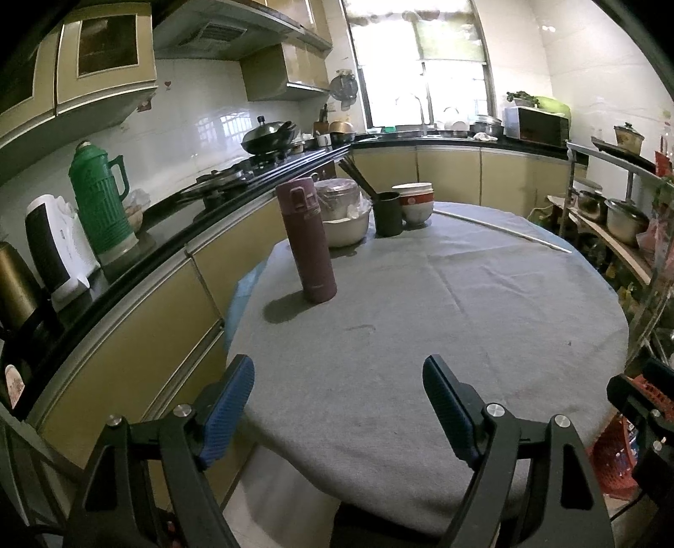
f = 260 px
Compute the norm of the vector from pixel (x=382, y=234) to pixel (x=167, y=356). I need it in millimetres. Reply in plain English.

About 619 millimeters apart.

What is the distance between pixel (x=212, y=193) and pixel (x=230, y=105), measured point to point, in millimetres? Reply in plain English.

Roughly 982 millimeters in a straight line.

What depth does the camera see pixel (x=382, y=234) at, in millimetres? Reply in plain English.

Looks like 676 millimeters.

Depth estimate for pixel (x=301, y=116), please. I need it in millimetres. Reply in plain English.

Maybe 1933 millimeters.

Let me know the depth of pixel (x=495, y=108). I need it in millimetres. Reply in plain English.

1454 millimeters or so.

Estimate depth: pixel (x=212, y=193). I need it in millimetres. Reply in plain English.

Close to 718 millimeters.

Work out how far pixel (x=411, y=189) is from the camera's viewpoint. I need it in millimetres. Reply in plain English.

Close to 633 millimeters.

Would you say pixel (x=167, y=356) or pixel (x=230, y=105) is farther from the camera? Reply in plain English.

Pixel (x=230, y=105) lies farther out.

